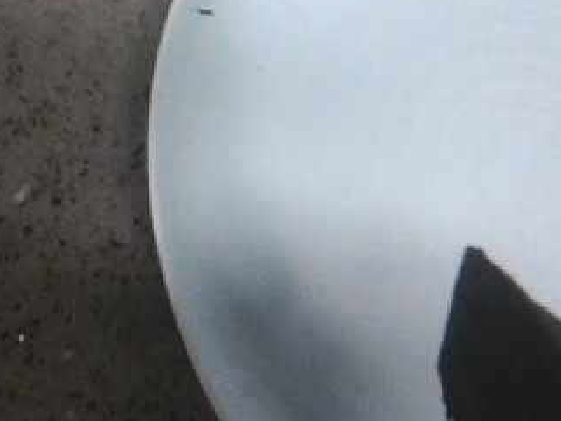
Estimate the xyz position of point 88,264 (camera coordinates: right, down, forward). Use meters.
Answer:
(-0.039, 0.011, 0.174)

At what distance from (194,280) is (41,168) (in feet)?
0.131

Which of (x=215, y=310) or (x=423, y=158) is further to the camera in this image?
(x=423, y=158)

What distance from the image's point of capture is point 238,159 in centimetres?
18.4

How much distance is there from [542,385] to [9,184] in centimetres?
11.6

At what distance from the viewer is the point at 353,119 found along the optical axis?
0.641 feet

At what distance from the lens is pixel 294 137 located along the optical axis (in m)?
0.190

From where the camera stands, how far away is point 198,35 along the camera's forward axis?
0.174 meters

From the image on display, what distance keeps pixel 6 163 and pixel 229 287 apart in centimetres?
5.3

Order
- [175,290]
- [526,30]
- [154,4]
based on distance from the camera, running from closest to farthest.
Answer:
[175,290]
[154,4]
[526,30]

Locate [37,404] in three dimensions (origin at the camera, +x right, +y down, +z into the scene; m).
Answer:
(-0.047, 0.038, 0.167)

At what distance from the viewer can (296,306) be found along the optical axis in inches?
7.28

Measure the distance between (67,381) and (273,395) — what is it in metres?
0.041

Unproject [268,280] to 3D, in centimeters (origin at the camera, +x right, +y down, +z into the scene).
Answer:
(-0.3, 1.5, 18.3)

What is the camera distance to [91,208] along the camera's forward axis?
176 mm

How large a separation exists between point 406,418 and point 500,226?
48 mm

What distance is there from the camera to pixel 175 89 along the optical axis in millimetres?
170

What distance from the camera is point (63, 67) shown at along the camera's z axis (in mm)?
179

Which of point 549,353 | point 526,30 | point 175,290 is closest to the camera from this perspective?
point 549,353

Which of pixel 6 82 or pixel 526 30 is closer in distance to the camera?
pixel 6 82

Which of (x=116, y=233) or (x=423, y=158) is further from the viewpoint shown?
(x=423, y=158)

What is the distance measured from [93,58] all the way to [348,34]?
59mm

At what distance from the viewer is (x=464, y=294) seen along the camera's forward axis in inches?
4.33
